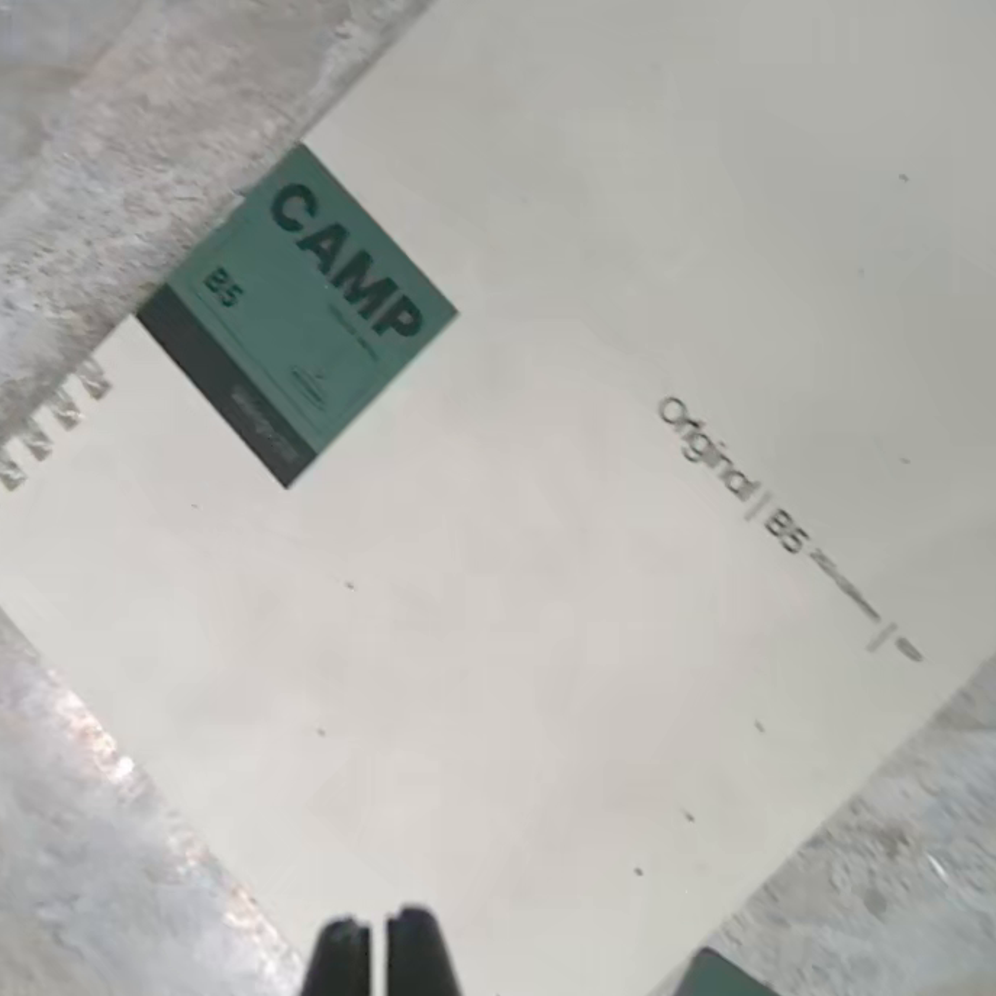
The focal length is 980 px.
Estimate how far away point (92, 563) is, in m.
0.241
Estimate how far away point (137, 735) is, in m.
0.238
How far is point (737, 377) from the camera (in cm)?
22.3
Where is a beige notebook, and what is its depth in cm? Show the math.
Location: (766, 277)
Endpoints: (319, 121), (941, 702)
Size in the image = √((941 - 319)² + (702 - 121)²) = 851 px
Actual size ≈ 18.9 cm
Depth = focal length · actual size / size in the image = 980 · 18.9 / 851 = 21.8 cm
